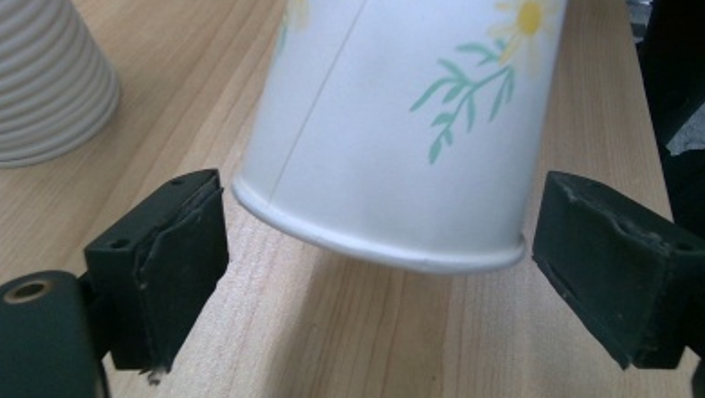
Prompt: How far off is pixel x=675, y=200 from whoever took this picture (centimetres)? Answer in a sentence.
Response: It's 22.8 cm away.

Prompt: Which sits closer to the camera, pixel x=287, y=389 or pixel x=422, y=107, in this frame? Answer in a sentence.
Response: Pixel x=422, y=107 is closer to the camera.

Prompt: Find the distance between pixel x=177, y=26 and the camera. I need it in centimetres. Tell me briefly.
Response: Looks like 21.7 cm.

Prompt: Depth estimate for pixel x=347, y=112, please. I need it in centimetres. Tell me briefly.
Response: Depth: 7.3 cm.

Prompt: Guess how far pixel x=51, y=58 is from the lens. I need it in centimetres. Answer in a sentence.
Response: That's 14.6 cm.

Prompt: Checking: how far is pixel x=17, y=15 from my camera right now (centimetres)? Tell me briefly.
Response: Depth: 13.1 cm.

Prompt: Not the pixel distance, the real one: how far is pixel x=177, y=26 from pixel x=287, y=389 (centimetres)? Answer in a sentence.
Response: It comes to 19.7 cm.

